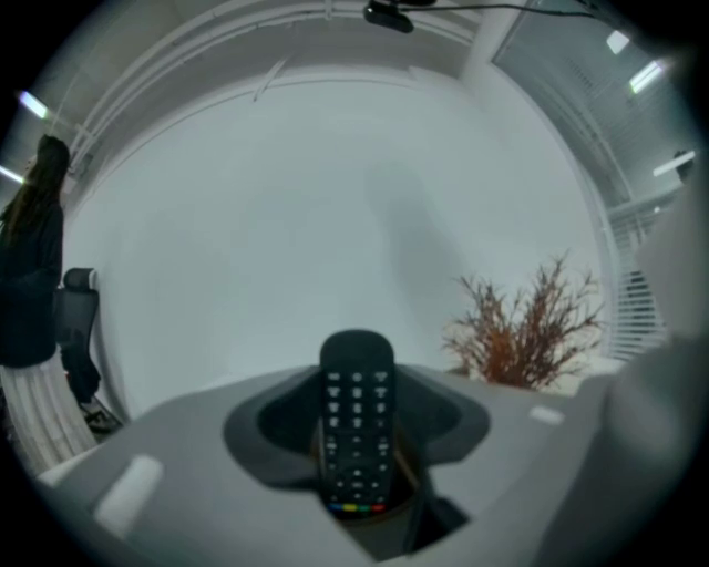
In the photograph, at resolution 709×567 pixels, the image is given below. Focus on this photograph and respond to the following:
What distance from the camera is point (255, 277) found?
1.434 ft

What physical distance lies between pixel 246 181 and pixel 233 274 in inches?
13.24

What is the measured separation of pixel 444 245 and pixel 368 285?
0.855 ft

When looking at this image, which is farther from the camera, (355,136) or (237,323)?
(355,136)

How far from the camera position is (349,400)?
8.8 centimetres

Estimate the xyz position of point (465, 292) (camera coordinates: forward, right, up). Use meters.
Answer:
(0.441, 0.325, -0.026)

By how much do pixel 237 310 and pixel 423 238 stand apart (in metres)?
0.582

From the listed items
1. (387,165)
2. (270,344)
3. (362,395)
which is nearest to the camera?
(362,395)

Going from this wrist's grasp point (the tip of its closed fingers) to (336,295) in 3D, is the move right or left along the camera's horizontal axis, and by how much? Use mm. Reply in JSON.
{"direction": "left", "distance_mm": 59}

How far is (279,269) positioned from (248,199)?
27.9 cm

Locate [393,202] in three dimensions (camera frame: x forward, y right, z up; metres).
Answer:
(0.473, 0.117, 0.251)

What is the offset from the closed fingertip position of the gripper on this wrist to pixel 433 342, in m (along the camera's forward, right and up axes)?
(0.315, 0.209, -0.110)

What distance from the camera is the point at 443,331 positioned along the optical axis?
42.9cm

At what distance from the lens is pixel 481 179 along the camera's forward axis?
1.613 ft

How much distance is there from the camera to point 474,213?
1.549 feet

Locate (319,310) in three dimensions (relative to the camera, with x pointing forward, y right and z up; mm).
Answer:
(433, -95, -70)

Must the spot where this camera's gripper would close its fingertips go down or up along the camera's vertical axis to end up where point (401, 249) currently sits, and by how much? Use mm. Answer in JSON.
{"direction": "up", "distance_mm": 150}

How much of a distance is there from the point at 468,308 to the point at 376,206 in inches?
16.08

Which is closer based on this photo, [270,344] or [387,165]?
[270,344]

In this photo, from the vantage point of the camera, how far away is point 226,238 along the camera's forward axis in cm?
44.6

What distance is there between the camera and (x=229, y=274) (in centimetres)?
43.4

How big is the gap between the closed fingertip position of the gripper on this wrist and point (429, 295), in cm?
38.5

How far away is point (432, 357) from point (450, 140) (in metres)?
0.841

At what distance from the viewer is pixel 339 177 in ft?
1.580

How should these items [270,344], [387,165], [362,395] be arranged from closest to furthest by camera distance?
[362,395]
[270,344]
[387,165]

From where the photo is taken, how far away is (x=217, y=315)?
0.419 metres
